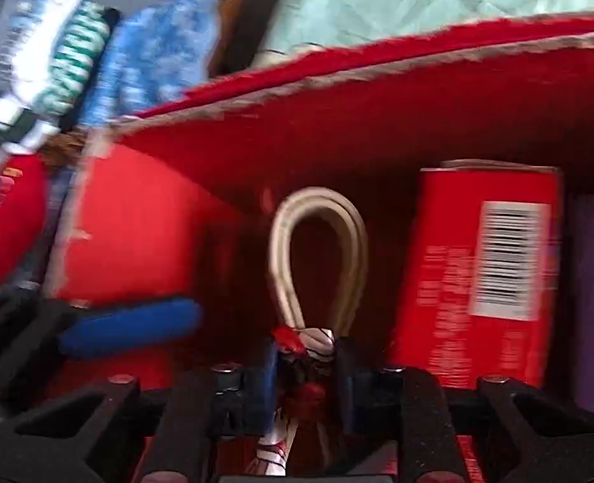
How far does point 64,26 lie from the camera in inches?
20.13

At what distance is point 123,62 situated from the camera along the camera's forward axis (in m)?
0.530

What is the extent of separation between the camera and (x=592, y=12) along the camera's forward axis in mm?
92

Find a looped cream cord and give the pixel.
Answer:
(318,251)

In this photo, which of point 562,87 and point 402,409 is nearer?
point 402,409

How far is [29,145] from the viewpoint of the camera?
1.673ft

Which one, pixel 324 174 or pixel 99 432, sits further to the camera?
pixel 324 174

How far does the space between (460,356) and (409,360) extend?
1.6 centimetres

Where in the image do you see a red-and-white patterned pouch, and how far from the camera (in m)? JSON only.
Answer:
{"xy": [317, 342], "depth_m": 0.136}

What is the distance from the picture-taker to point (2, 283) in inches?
19.53

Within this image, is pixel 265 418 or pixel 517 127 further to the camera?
pixel 517 127

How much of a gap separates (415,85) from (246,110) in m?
0.059

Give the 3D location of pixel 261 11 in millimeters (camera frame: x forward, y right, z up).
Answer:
(572, -49, 305)

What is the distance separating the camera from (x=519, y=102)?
120mm

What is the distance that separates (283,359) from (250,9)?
1.849ft

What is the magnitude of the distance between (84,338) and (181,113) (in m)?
0.088

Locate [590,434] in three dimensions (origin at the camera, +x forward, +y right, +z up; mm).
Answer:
(61, 47, -32)

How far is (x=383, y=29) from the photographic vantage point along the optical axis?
0.302 meters

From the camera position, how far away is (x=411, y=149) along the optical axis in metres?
0.159

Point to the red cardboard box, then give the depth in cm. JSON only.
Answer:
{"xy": [431, 105], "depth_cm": 13.2}
